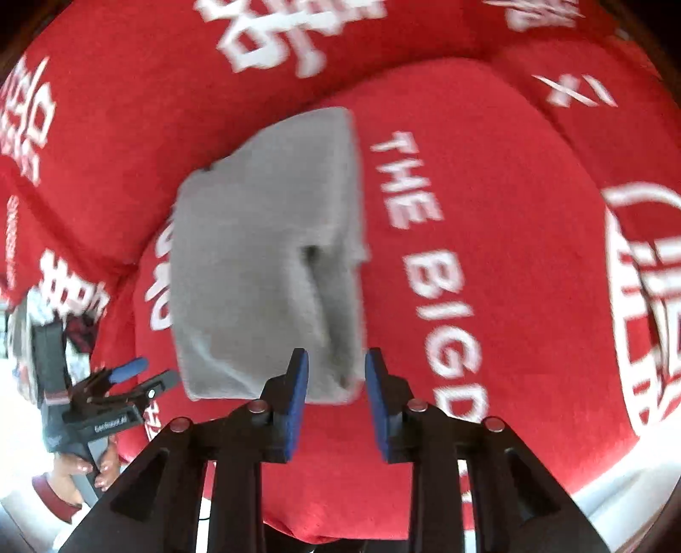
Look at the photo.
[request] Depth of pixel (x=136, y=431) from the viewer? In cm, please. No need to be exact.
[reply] Close to 43 cm.
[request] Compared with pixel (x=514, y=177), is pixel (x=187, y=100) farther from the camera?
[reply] yes
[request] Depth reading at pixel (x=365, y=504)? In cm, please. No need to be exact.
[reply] About 18 cm from the camera.
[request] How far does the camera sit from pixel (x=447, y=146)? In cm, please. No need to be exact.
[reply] Maybe 20 cm.
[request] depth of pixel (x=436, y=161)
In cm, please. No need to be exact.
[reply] I'd estimate 20 cm.
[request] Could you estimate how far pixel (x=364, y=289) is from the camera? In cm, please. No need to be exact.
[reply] Its depth is about 21 cm.
